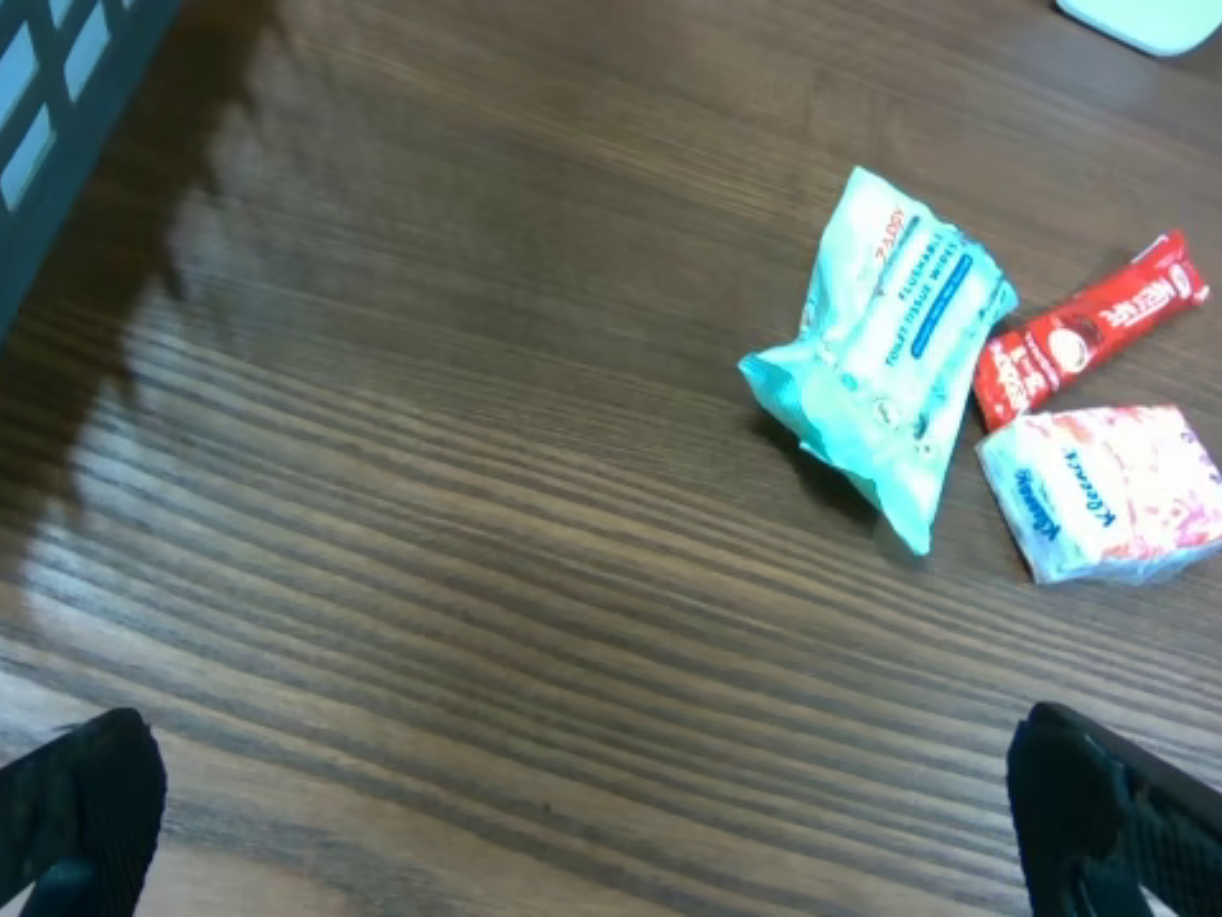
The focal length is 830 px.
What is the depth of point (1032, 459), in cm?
27.6
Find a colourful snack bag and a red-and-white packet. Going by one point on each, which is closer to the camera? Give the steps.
Colourful snack bag: at (869, 380), depth: about 25.9 cm
Red-and-white packet: at (1032, 360), depth: about 30.8 cm
Compare the depths: 25.9 < 30.8
Closer: colourful snack bag
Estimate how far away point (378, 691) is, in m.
0.216
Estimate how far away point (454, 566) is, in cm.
23.5
